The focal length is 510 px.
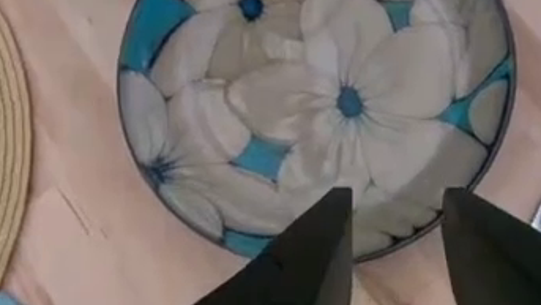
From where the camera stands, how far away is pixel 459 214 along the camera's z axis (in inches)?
3.53

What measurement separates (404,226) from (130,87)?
0.17 metres

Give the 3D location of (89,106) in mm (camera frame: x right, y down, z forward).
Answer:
(-105, -28, 319)

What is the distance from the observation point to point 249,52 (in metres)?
0.31

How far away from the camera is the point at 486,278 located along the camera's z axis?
0.08 metres

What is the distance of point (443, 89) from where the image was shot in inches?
10.99

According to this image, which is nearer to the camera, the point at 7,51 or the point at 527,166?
the point at 527,166

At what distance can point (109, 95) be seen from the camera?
318mm

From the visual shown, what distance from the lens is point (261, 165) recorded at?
11.53 inches

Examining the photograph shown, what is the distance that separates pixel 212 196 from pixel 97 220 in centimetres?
6.6

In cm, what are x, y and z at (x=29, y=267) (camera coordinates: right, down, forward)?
(-13.1, 6.3, 30.8)

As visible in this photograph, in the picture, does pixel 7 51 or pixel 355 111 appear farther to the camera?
pixel 7 51

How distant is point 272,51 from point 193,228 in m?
0.11

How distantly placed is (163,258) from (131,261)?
0.058ft

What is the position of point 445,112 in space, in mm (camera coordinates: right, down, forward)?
(98, -22, 277)

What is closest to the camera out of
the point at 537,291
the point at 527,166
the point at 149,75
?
the point at 537,291

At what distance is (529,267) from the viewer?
66mm

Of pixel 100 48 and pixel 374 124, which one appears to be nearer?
pixel 374 124

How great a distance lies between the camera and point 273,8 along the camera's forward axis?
12.10 inches

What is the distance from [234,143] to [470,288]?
0.22 metres

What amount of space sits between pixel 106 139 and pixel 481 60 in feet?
0.72

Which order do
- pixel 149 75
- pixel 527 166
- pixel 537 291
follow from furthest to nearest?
pixel 149 75
pixel 527 166
pixel 537 291

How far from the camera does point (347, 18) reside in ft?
0.98
